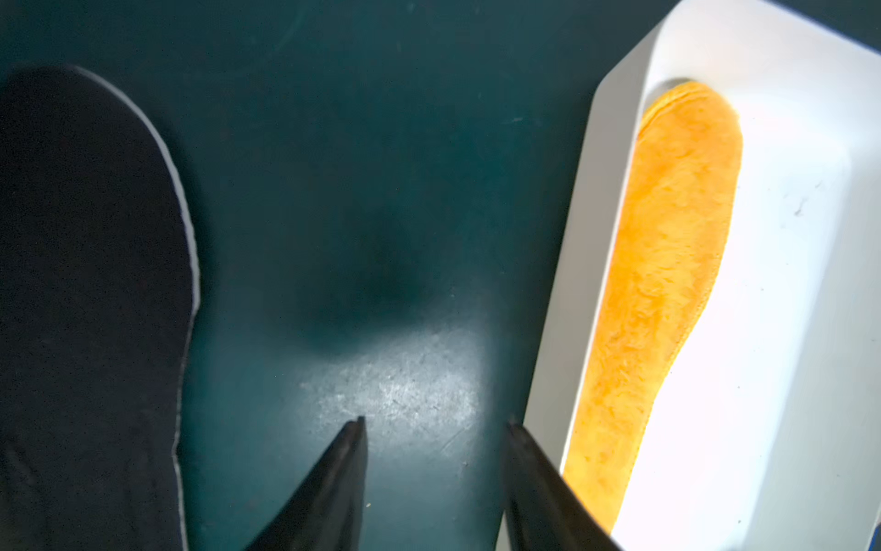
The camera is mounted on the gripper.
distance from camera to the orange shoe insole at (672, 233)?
13.7 centimeters
